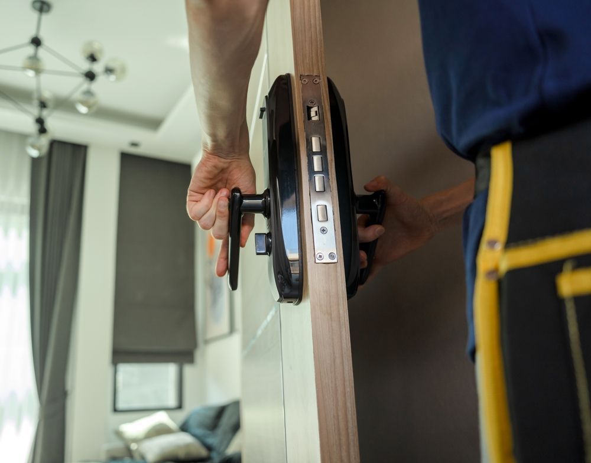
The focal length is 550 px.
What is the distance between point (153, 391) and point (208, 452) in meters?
1.28

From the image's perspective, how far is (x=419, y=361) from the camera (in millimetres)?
980

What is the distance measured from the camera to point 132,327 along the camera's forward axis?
4723 mm

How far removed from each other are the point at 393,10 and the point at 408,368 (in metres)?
0.74

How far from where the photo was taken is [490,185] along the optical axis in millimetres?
397

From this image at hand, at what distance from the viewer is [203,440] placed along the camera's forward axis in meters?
3.87

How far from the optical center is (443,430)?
915mm

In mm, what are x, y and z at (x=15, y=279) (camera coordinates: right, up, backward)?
(-2200, -379, -4332)

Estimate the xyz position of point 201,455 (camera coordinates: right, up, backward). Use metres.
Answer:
(-0.64, -1.52, -3.72)

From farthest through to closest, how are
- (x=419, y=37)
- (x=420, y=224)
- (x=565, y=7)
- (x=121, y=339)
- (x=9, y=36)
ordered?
(x=121, y=339) → (x=9, y=36) → (x=419, y=37) → (x=420, y=224) → (x=565, y=7)

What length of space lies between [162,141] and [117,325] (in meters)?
1.65

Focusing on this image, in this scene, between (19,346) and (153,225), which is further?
(153,225)

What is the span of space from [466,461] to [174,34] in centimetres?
359

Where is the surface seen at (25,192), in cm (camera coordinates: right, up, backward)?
(-223, 32, -455)

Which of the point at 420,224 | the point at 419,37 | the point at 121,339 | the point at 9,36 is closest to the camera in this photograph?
the point at 420,224

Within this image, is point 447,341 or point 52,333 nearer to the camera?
point 447,341

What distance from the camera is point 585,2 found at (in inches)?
15.6

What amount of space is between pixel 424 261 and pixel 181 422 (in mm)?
4175

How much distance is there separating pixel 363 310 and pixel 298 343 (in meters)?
0.57

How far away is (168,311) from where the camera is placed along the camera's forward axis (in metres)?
4.93

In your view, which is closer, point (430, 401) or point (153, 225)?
point (430, 401)

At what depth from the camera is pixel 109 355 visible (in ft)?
15.0

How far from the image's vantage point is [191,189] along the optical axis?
0.87m
